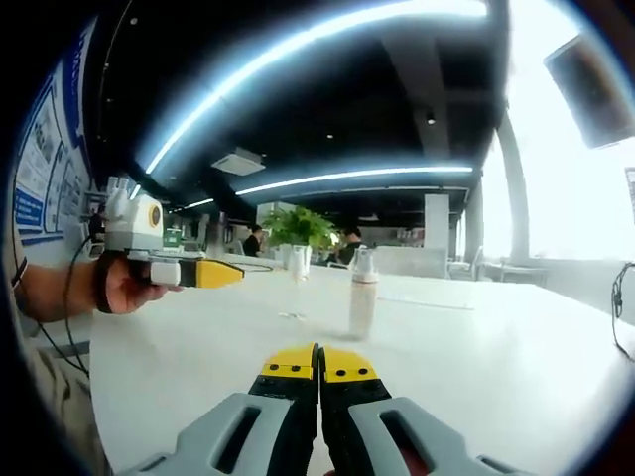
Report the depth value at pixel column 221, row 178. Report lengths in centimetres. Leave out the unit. 448.2
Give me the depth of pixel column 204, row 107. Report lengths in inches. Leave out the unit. 80.1
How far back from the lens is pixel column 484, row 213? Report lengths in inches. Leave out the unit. 129.6
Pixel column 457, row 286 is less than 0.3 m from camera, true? No
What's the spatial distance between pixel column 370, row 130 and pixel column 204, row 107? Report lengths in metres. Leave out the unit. 2.433
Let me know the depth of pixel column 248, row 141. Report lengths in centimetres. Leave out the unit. 320.6
